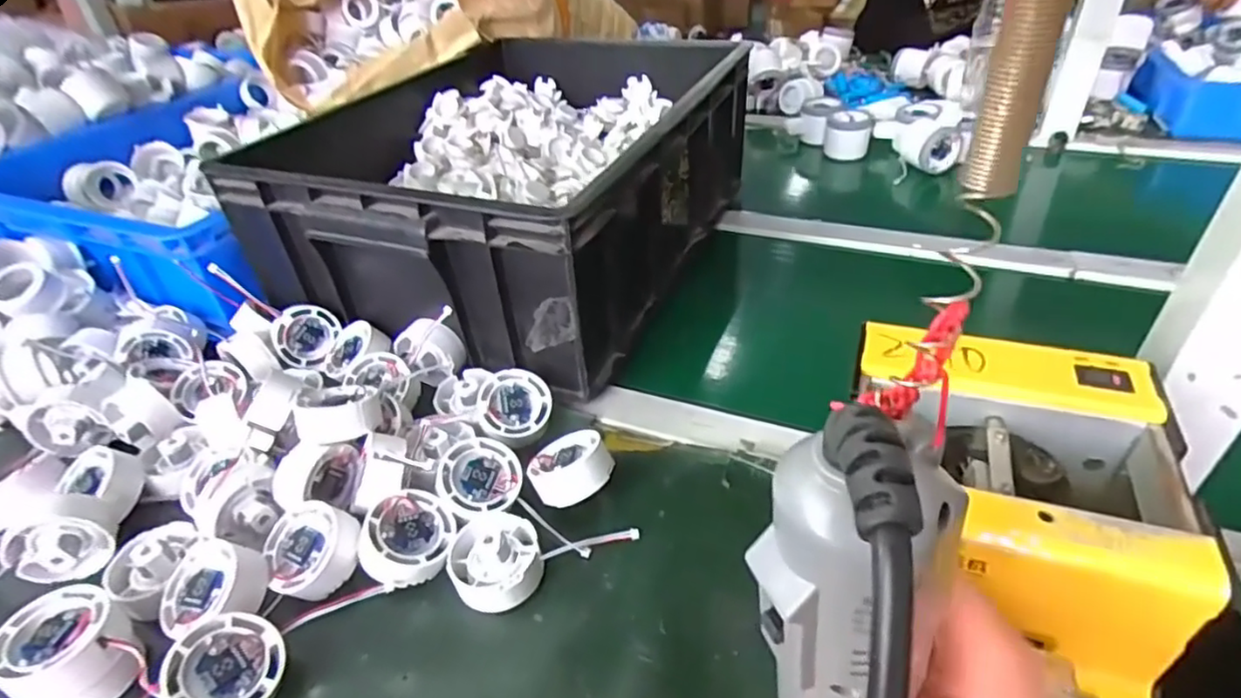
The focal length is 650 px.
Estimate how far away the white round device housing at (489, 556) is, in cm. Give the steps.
Opposite edges: (495, 511), (495, 614)
Physical size ≈ 6.2 cm
Size in the image = 614 − 511 = 103 px
Depth = focal length × physical size / size in the image = 650 × 6.2 / 103 = 39.1 cm
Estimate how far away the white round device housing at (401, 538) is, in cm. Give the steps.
Opposite edges: (359, 536), (455, 536)
Physical size ≈ 5.9 cm
Size in the image = 455 − 359 = 96 px
Depth = focal length × physical size / size in the image = 650 × 5.9 / 96 = 39.9 cm
